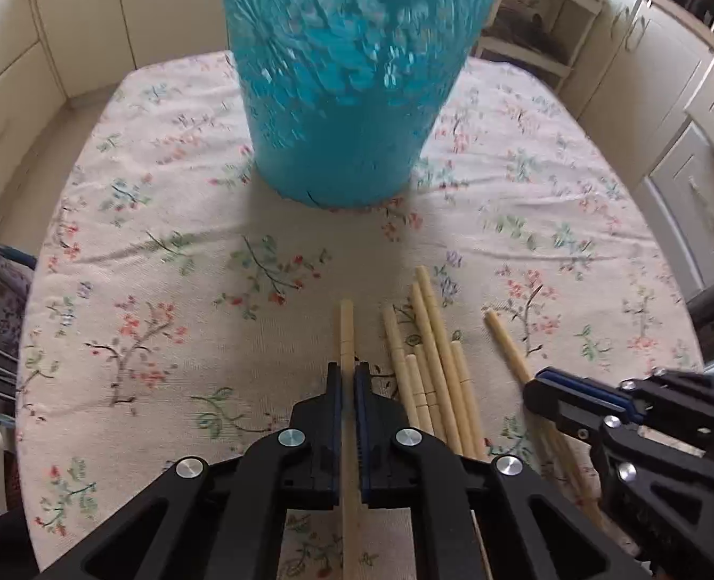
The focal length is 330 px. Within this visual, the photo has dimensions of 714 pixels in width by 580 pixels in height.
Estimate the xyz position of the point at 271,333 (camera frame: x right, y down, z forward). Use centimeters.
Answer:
(-3.8, 1.9, 14.1)

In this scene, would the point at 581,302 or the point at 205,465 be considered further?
the point at 581,302

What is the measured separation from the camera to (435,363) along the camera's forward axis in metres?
0.14

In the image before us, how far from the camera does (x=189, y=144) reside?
187 millimetres

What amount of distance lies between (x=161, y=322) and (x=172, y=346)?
0.046 feet

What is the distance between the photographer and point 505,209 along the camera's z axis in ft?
0.66

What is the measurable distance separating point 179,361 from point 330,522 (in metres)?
0.09

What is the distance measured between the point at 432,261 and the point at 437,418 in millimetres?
82

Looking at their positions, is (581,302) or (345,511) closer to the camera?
(345,511)

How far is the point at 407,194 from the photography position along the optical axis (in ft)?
0.63

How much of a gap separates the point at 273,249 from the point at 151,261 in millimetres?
66

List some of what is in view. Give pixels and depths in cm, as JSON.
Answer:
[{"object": "tall teal perforated holder", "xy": [345, 77], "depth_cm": 10.2}, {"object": "table", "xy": [159, 263], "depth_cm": 14.6}]

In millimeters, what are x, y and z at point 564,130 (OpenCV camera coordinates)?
(229, -173, 275)

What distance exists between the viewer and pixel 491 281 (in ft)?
0.56

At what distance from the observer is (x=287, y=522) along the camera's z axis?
104mm

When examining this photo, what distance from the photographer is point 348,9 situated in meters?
0.07

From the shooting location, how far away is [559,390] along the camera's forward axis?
12.3 cm

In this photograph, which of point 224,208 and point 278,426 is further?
point 224,208
